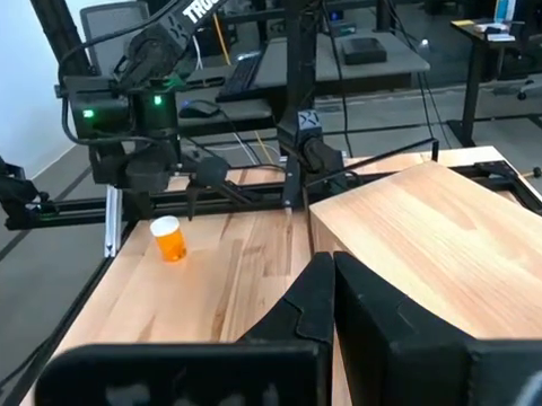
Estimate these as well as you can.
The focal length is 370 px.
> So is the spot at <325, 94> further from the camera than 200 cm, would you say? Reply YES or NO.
NO
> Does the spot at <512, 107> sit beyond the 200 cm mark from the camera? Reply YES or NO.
YES
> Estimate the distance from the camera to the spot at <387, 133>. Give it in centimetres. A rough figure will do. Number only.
284
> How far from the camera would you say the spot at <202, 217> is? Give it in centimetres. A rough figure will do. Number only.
73
